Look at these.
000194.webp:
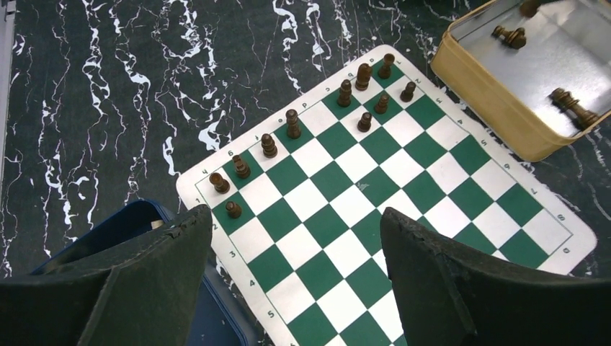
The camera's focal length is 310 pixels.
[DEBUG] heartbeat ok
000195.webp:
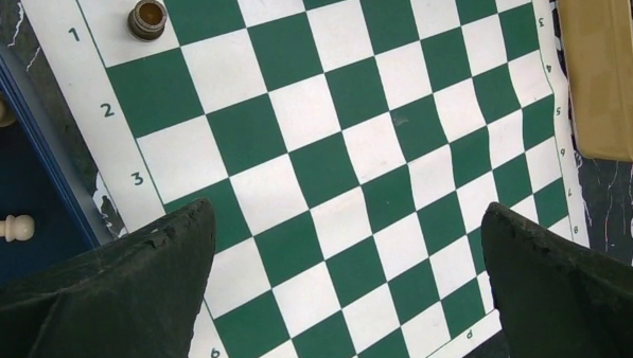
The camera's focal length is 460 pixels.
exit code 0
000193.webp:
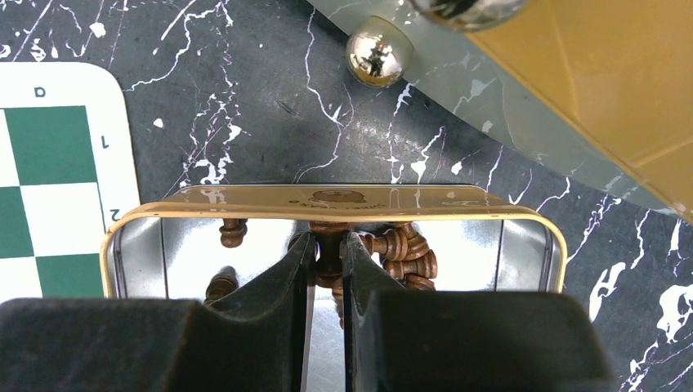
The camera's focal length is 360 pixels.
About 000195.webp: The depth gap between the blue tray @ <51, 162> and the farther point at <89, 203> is 3.8 cm.
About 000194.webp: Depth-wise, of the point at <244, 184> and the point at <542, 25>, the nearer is the point at <244, 184>.
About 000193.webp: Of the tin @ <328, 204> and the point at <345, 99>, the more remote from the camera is the point at <345, 99>.
